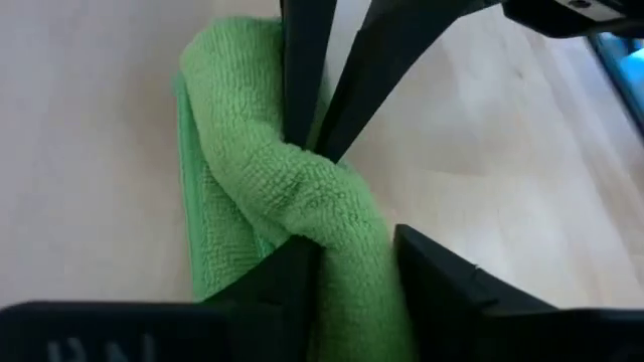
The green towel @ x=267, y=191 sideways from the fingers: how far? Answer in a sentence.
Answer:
The lateral shift required before the jaws line up with the green towel is 0.027 meters to the left.
